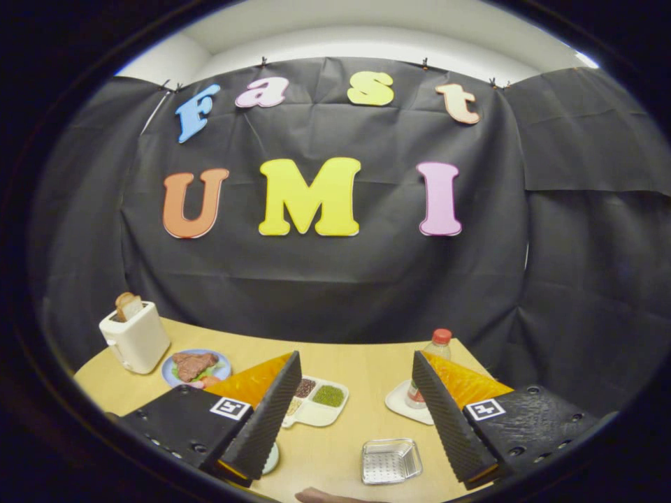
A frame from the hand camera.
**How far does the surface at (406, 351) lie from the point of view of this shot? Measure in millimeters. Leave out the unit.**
597

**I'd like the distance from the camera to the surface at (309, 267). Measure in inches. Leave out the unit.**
30.2

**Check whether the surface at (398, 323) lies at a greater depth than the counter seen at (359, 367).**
yes

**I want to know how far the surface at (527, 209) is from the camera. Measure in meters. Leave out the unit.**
0.645

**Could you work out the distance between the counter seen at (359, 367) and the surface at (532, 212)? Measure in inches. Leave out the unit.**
35.4

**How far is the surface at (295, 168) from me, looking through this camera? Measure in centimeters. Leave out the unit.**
75.4

